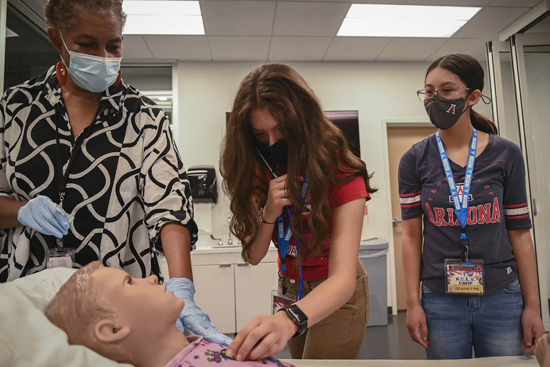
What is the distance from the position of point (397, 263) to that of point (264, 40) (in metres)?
2.94

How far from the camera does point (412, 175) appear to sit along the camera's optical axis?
159 cm

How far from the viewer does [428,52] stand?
432cm

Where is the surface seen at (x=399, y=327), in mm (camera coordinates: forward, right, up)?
(3838, 1268, -1468)

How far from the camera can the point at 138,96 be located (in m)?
1.34

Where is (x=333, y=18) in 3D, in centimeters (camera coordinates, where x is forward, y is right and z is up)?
(349, 54, 153)

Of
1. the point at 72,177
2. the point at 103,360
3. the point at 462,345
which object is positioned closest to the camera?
the point at 103,360

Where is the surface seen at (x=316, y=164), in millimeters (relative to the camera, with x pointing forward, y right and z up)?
(1170, 129, 60)

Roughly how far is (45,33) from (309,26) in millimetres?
2417

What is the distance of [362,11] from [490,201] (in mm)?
2608

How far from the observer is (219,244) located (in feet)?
13.1

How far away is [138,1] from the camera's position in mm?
3195

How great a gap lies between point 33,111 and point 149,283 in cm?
71

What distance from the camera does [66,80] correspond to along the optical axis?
124 cm

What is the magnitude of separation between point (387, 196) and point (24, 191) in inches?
152

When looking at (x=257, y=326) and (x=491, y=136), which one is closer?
(x=257, y=326)

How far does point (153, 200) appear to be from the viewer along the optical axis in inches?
45.1

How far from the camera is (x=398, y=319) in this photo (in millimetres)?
4116

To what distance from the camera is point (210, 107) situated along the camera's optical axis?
4.33m

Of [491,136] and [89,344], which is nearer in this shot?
[89,344]

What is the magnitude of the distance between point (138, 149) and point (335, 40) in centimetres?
324

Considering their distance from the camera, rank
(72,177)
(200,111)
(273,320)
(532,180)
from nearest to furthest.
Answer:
(273,320) → (72,177) → (532,180) → (200,111)

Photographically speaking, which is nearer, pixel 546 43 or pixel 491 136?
pixel 491 136
